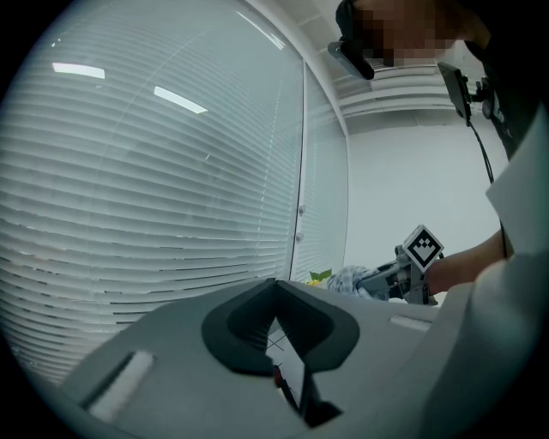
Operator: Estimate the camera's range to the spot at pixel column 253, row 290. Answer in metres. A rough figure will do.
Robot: ~0.09 metres.
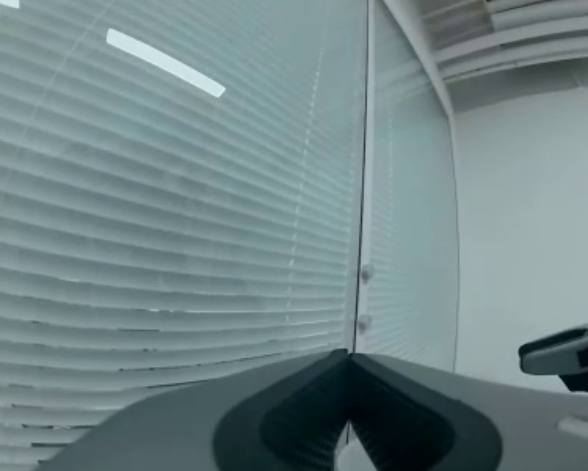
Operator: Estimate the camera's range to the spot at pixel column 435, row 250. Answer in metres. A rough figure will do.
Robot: ~0.90 metres.
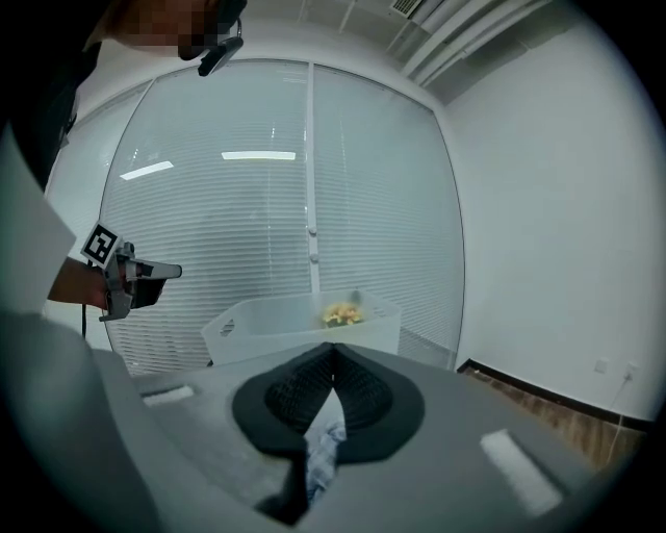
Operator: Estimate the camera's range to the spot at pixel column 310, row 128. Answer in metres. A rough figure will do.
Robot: ~0.61 metres.
